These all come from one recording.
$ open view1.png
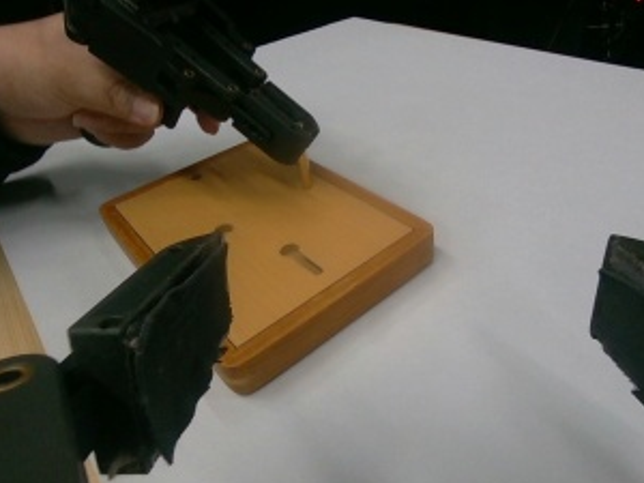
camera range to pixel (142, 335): 6.5 centimeters
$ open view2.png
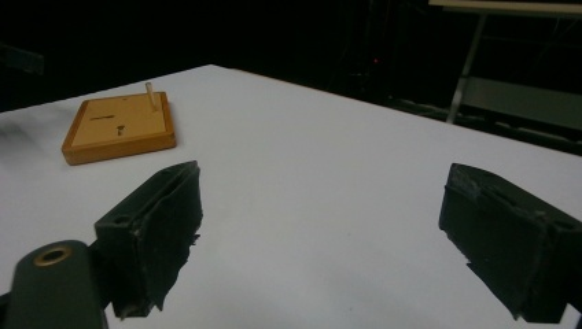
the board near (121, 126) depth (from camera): 38.0 centimeters
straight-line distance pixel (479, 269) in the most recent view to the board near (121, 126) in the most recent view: 41.0 centimeters
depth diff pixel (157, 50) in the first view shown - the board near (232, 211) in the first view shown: -4.6 centimeters
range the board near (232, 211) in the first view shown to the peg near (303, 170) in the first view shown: 4.7 centimeters
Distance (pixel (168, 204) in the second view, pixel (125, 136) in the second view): 33.0 centimeters
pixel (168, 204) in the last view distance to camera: 7.4 centimeters
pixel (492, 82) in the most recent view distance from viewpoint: 146.3 centimeters
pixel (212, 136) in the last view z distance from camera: 40.5 centimeters
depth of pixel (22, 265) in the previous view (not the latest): 29.9 centimeters
